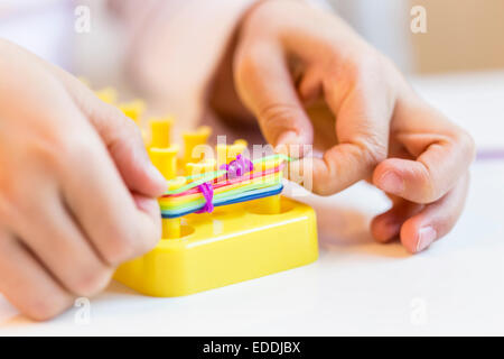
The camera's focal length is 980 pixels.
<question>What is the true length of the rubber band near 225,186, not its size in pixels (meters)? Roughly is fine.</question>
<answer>Approximately 0.04 meters.</answer>
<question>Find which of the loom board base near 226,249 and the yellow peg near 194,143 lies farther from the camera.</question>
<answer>The yellow peg is deeper.</answer>
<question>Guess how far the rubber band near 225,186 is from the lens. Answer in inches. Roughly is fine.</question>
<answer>Close to 12 inches.</answer>
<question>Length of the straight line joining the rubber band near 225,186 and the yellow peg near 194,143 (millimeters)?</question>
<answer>About 50 millimeters, straight-line.</answer>
